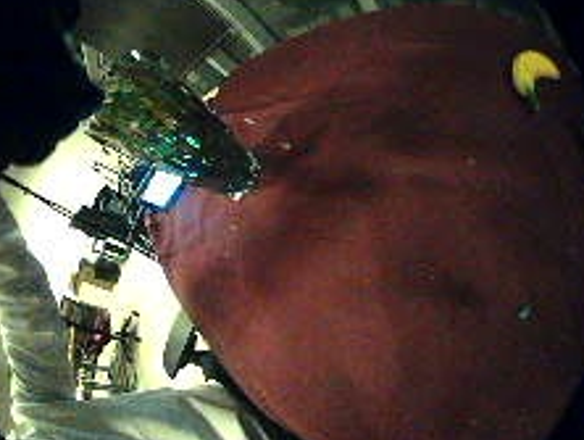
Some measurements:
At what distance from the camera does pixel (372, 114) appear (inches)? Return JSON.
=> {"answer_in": 8.2}
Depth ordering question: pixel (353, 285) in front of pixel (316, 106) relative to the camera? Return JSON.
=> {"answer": true}
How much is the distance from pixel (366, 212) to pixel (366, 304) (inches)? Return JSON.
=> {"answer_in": 3.0}
